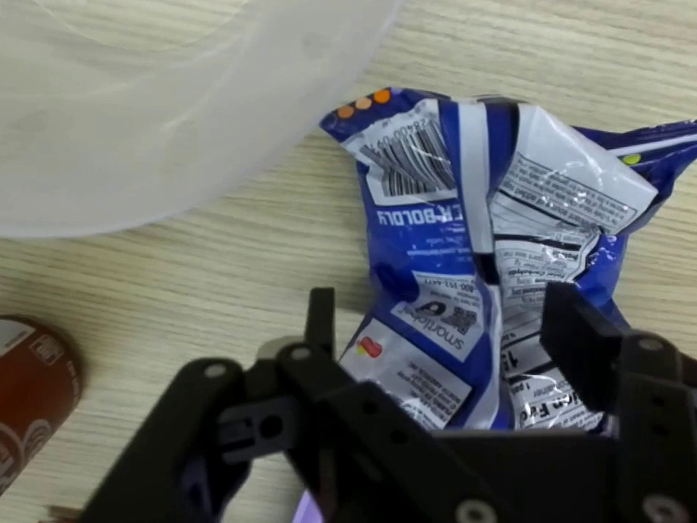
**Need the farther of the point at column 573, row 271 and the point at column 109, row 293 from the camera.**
the point at column 109, row 293

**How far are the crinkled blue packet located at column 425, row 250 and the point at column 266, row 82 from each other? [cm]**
approx. 8.1 centimetres

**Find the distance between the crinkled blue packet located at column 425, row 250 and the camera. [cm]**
approx. 18.3 centimetres

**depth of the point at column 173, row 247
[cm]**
approx. 22.0 centimetres

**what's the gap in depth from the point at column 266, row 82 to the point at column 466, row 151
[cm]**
approx. 2.8 centimetres

